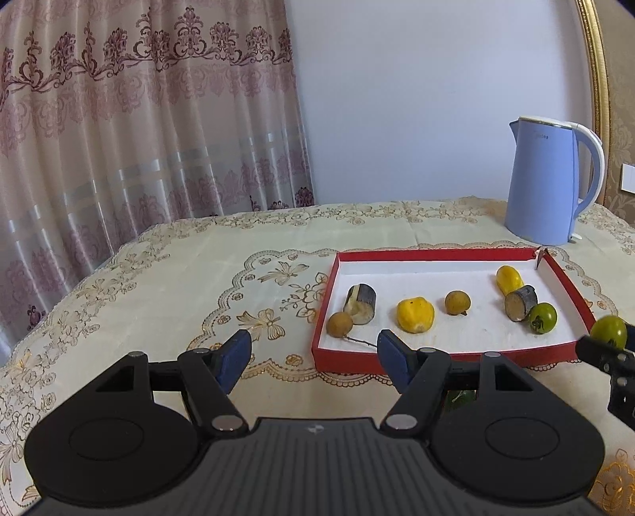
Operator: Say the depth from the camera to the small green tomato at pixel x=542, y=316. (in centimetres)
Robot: 25.1 centimetres.
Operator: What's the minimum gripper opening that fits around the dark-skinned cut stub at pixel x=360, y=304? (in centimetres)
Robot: 3.3 centimetres.
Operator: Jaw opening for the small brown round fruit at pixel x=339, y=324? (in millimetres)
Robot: 26 millimetres.
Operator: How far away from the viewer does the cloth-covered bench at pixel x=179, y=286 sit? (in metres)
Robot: 0.455 metres.
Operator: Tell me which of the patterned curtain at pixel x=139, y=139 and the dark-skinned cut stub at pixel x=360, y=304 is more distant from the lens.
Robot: The patterned curtain.
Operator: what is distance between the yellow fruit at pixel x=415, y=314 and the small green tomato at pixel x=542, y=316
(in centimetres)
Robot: 15.0 centimetres.
